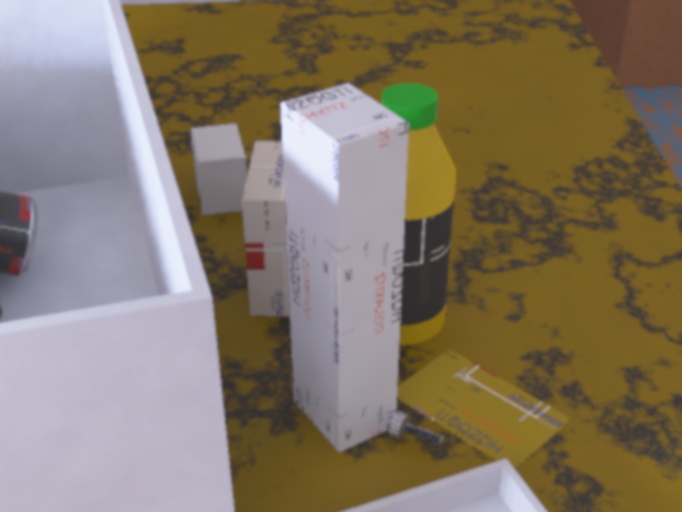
1. Determine whether the card at pixel [481, 408] is positioned at a distance of less than 1 m from the camera.
yes
2. Quick one: depth of the box at pixel [345, 258]? (Unit: meters) Use a full sentence.
The camera is separated from the box at pixel [345, 258] by 0.457 m.
3. dist the bolt at pixel [404, 428] to the card at pixel [481, 408]? (Unit: meters) Use a full sentence.
From the bolt at pixel [404, 428] to the card at pixel [481, 408] it is 0.051 m.
4. Straight-line distance, the point at [86, 184] to the box at pixel [345, 258]? (Unit: meters) Use a full sentence.
The vector from the point at [86, 184] to the box at pixel [345, 258] has a length of 0.358 m.
